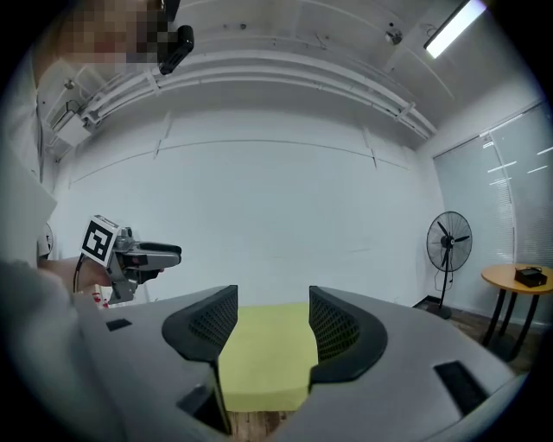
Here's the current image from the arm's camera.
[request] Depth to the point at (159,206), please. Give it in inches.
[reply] Roughly 35.7 inches from the viewpoint.
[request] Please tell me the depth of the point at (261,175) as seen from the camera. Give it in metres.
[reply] Estimated at 1.059 metres.
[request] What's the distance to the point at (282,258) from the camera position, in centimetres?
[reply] It's 100.5 centimetres away.
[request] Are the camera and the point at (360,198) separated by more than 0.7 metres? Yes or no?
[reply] Yes.
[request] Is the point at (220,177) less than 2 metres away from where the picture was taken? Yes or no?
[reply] Yes.
